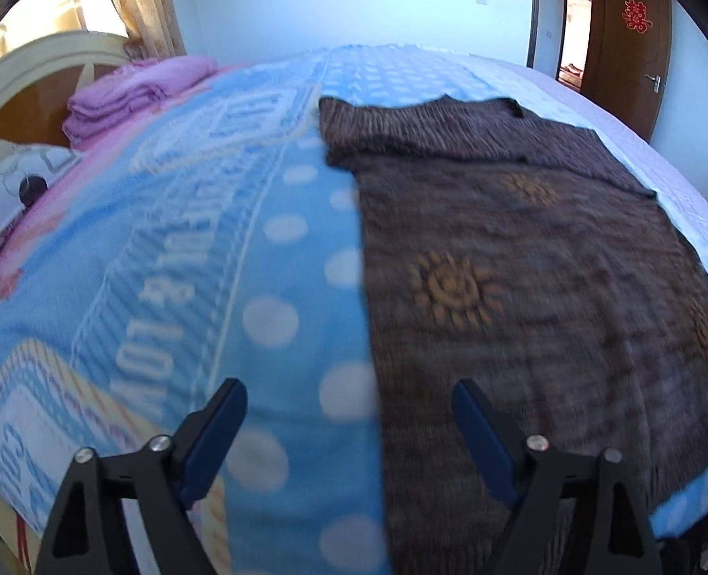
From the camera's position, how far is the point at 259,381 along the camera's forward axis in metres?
0.133

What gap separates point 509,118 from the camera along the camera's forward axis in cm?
33.0

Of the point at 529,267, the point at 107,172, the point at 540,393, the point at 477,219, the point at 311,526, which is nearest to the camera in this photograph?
the point at 311,526

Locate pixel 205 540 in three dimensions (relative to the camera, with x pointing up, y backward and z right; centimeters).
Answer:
(-11.5, -8.6, -6.8)

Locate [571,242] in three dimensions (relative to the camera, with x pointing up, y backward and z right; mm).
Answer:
(35, -175, 160)

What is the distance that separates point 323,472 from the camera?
109 millimetres

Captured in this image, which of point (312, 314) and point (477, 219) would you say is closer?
point (312, 314)

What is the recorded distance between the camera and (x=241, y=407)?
102mm

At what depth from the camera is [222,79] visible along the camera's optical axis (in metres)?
0.677

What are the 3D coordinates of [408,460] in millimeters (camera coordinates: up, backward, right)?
(-73, -109, 24)

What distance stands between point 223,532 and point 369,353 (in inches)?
4.48

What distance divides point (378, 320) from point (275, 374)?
58 mm

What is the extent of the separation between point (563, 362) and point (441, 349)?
0.070 metres

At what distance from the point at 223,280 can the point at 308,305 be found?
0.192 feet

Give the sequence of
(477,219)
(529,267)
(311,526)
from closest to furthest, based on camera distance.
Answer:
(311,526) → (529,267) → (477,219)

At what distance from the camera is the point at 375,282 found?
16.3 cm

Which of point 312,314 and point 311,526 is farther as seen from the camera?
point 312,314

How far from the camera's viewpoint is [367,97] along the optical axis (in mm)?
400

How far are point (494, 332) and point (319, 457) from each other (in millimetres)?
104

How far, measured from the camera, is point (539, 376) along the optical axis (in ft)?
0.405

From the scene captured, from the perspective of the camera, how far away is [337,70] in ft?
1.812

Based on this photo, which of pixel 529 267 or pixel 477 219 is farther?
pixel 477 219

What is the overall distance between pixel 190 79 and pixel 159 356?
1.069 m
